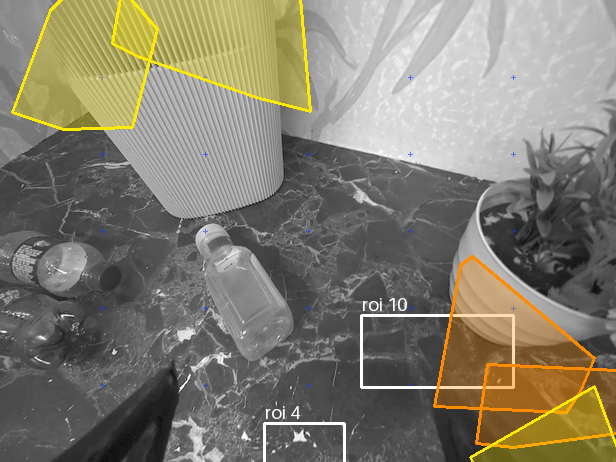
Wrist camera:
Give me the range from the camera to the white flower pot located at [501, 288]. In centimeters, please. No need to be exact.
20 cm

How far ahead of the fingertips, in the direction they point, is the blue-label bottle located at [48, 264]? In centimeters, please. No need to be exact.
19 cm

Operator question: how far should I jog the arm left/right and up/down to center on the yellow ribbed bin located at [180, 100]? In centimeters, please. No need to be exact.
left 11 cm / up 8 cm

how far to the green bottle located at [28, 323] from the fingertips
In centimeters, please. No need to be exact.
31 cm

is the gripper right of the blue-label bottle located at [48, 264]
yes

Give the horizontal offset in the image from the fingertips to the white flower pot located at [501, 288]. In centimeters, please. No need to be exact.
right 16 cm

